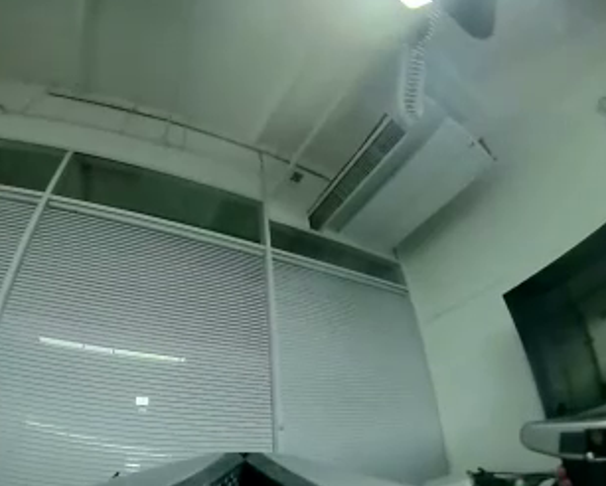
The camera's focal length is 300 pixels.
Camera-to-surface at (26,70) range? (Unit: feet) A rough figure will do. Digits only.
Answer: 5
depth of the surface at (22,159)
(Unit: feet) A rough figure will do. Digits only.
Answer: 4
The surface at (235,394) and the surface at (12,360): which one is nearer to the camera?
Answer: surface at (12,360)
